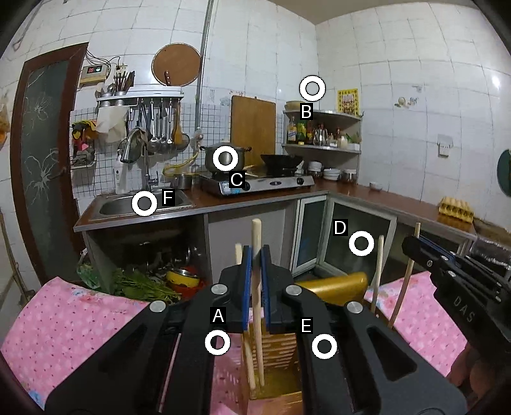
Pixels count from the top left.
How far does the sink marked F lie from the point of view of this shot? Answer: 914 mm
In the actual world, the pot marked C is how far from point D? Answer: 1046 mm
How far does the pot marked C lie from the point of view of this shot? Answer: 1101 mm
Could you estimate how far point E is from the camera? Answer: 47 mm
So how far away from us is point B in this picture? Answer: 1815 mm
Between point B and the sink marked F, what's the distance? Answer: 1954 mm
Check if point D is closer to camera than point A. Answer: Nope
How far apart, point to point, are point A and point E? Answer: 267 mm
